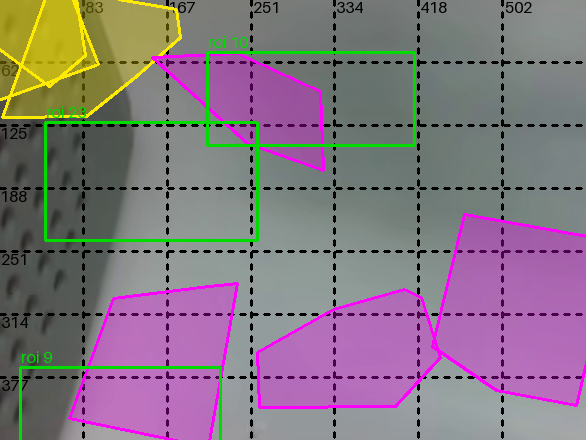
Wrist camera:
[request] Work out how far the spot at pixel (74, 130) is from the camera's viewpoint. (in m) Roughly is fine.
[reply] Approx. 0.22m
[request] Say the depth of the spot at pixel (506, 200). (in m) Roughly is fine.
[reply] Approx. 0.25m
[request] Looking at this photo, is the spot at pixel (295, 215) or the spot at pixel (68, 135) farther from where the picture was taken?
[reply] The spot at pixel (295, 215)
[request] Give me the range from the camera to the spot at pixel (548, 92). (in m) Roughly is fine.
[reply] Approx. 0.27m
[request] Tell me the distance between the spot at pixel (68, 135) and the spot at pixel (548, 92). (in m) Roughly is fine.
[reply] Approx. 0.14m
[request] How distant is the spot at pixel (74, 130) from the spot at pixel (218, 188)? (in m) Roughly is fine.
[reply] Approx. 0.06m
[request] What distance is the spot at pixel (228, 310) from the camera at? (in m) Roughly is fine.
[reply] Approx. 0.25m
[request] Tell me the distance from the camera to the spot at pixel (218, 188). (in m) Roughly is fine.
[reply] Approx. 0.26m
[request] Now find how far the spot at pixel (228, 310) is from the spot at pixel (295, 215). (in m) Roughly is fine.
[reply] Approx. 0.03m
